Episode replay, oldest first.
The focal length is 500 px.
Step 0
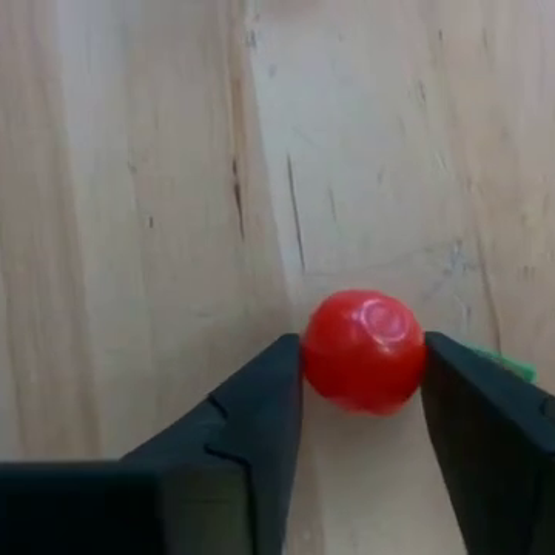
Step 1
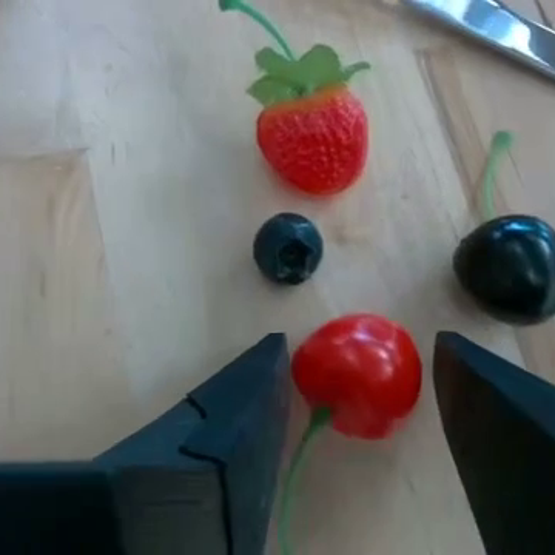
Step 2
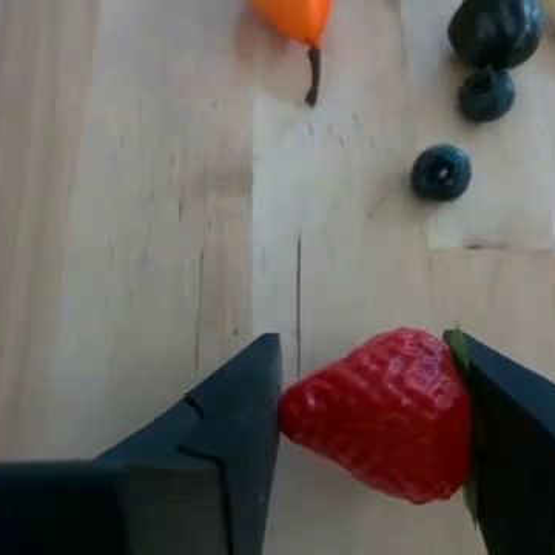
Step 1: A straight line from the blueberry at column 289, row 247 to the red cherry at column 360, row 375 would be 0.03 m long.
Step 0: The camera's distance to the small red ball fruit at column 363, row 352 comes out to 0.09 m.
